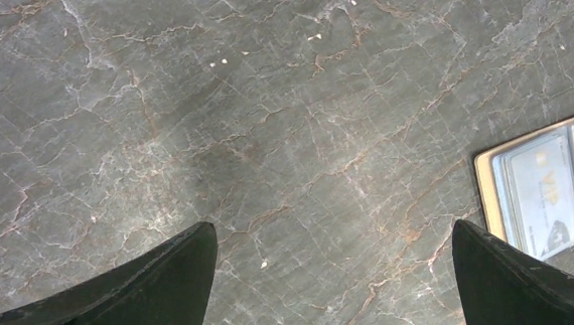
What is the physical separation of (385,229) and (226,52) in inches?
6.26

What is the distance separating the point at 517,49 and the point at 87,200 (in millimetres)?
304

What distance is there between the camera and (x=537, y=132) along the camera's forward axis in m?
0.31

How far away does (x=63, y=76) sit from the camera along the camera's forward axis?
0.848ft

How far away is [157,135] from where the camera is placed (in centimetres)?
27.1

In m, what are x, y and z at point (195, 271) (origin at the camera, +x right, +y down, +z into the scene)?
(-0.026, 0.031, 0.128)

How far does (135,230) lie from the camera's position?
27.6 cm

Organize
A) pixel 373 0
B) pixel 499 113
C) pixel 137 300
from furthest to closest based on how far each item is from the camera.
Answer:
1. pixel 499 113
2. pixel 373 0
3. pixel 137 300

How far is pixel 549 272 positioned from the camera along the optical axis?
8.9cm

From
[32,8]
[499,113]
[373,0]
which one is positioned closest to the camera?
[32,8]

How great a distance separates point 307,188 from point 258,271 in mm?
64

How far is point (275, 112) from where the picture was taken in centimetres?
27.9

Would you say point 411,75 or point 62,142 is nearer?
point 62,142

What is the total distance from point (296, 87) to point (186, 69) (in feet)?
0.22

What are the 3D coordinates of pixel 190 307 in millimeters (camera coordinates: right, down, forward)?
(-26, 40, 124)

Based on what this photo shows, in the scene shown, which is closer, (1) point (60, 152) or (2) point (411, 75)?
(1) point (60, 152)

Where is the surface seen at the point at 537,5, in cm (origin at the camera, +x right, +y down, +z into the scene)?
(18.1, -11.4, 29.8)

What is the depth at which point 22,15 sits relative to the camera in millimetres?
251

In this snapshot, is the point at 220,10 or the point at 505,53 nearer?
the point at 220,10

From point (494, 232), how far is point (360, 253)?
10.6 cm

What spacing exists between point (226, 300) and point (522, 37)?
27.8 centimetres

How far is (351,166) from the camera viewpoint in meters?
0.29

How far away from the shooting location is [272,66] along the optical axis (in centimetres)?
27.5
